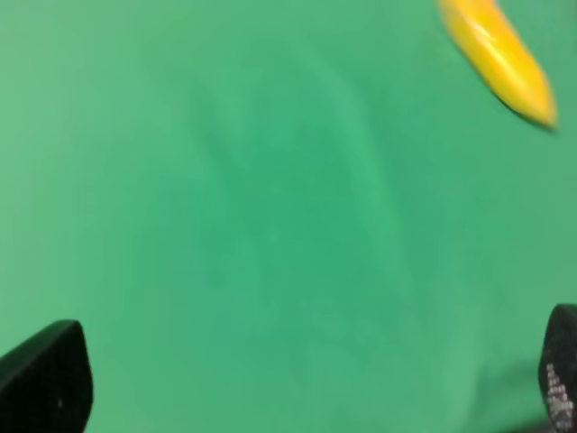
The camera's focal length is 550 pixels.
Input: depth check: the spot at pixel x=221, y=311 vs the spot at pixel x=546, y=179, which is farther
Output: spot at pixel x=546, y=179
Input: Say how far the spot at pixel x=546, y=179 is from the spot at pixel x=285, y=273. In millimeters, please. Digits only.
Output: 190
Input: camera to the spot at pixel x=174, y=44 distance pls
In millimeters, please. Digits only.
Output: 424
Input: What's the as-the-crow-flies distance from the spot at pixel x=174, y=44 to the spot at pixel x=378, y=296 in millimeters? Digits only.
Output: 247
